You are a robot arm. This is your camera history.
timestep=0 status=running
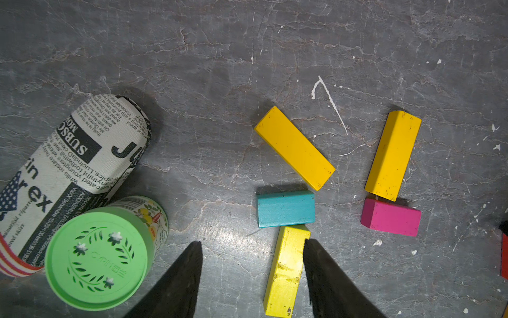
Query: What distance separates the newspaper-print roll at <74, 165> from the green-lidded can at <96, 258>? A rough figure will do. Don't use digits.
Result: seven centimetres
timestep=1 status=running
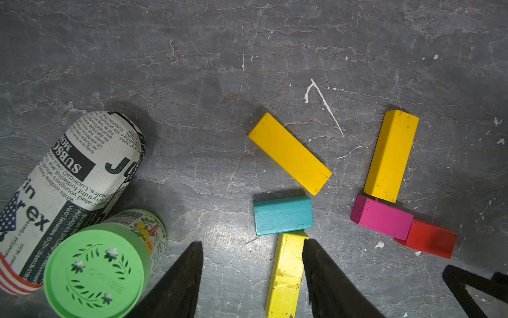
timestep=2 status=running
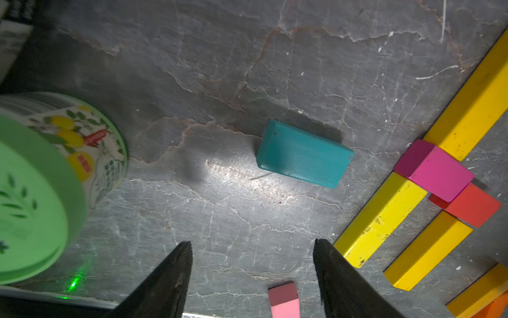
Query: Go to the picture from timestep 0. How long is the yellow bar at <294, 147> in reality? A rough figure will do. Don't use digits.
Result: nine centimetres
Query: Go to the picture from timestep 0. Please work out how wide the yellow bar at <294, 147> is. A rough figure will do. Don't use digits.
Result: three centimetres
